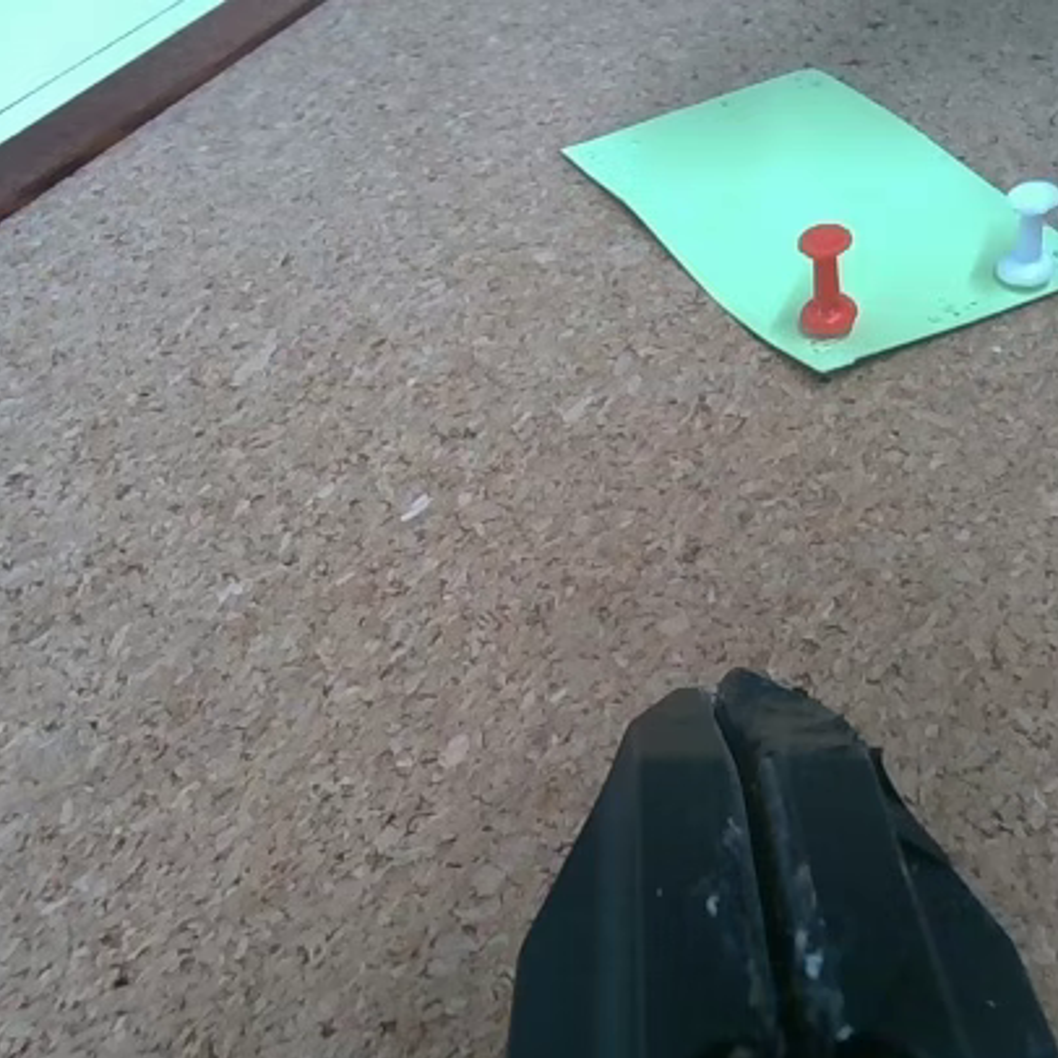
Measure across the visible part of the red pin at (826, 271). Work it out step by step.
Physical size ≈ 1.4 cm
Edge pixels: (825, 225), (829, 337)
Size in the image = √((829 − 825)² + (337 − 225)²) = 112 px
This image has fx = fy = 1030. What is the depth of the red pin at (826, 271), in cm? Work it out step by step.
Distance = focal length × physical size ÷ size in the image = 1030 × 1.4 ÷ 112 = 12.9 cm
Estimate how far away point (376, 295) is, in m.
0.156
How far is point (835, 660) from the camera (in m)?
0.110
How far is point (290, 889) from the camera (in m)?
0.100
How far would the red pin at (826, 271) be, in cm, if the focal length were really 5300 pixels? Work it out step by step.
Distance = focal length × physical size ÷ size in the image = 5300 × 1.4 ÷ 112 = 66.2 cm
